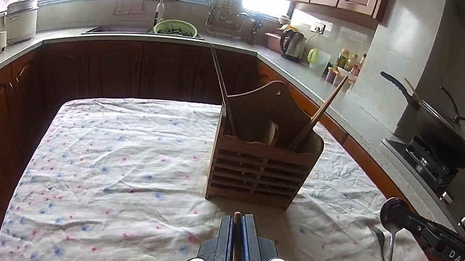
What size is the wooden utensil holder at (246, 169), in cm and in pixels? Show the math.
Real size ≈ 18.9 cm
Edge pixels: (259, 202), (278, 81)
Apparent size = √((278 - 259)² + (202 - 81)²) = 122 px
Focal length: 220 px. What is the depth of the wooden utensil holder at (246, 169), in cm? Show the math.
Depth = focal length × real size / apparent size = 220 × 18.9 / 122 = 34.1 cm
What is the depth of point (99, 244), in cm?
23.0
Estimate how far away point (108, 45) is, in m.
1.026
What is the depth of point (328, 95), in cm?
89.9
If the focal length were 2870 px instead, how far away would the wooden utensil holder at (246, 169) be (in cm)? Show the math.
Depth = focal length × real size / apparent size = 2870 × 18.9 / 122 = 444.6 cm
